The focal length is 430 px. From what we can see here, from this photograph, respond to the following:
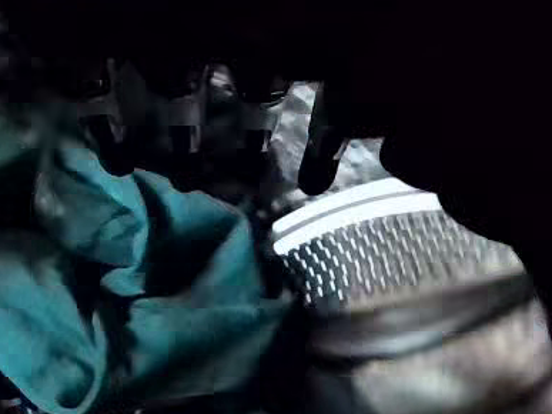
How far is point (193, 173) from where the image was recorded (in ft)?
0.436

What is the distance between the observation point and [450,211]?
7.1 cm

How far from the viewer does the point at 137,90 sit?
0.108 m

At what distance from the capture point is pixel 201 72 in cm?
9.5

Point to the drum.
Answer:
(374, 254)

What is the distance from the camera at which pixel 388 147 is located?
66 mm

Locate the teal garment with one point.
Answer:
(131, 287)
